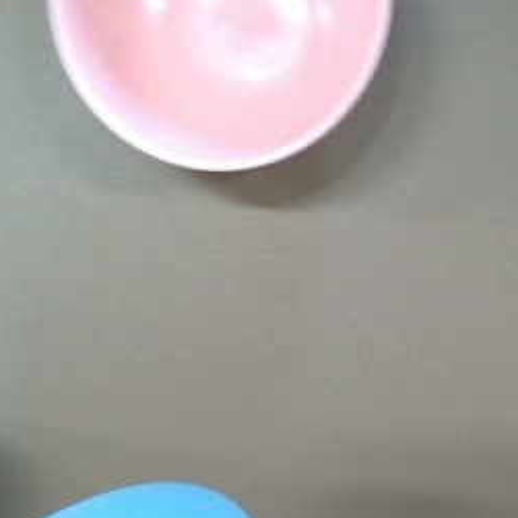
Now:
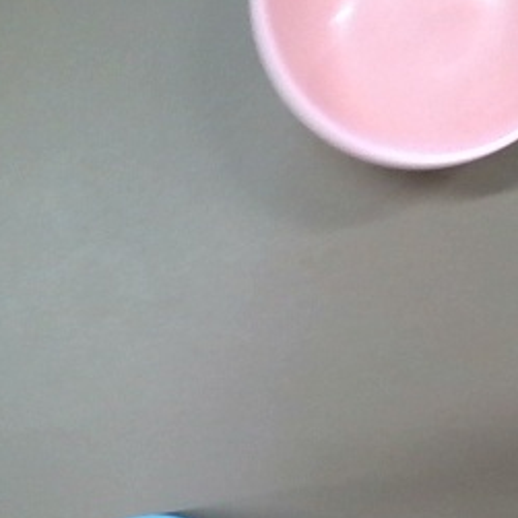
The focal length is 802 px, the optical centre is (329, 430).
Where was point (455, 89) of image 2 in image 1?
[246, 100]
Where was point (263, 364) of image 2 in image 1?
[11, 294]
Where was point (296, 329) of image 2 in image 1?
[49, 271]
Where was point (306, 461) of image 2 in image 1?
[27, 395]
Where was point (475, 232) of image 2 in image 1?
[236, 237]
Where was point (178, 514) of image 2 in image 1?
out of view
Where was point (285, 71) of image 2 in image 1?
[64, 31]
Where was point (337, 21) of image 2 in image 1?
out of view
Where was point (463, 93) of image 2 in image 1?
[252, 106]
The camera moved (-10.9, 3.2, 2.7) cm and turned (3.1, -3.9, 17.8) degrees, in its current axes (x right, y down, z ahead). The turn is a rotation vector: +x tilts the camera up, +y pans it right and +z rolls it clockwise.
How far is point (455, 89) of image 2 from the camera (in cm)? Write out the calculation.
In image 1: (246, 100)
Lens distortion: small
Corrected for the turn = (246, 100) rotated by (-3.1, 3.9, -17.8) degrees = (214, 183)
Shift in x = 214 − 455 = -241 px
Pixels from centre = 214 − 329 = -115 px
Depth = (focal length × move right − pixels from centre × move ahead) / shift = (802 × (-10.9) − (-115) × 2.7) / (-241) = (-8741.8 − (-310.5)) / (-241) = -8431.3 / (-241) = 35.0 cm
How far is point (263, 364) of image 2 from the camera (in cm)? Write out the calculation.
In image 1: (11, 294)
Lens distortion: small
Corrected for the turn = (11, 294) rotated by (-3.1, 3.9, -17.8) degrees = (54, 433)
Shift in x = 54 − 263 = -209 px
Pixels from centre = 54 − 329 = -275 px
Depth = (focal length × move right − pixels from centre × move ahead) / shift = (802 × (-10.9) − (-275) × 2.7) / (-209) = (-8741.8 − (-742.5)) / (-209) = -7999.3 / (-209) = 38.3 cm
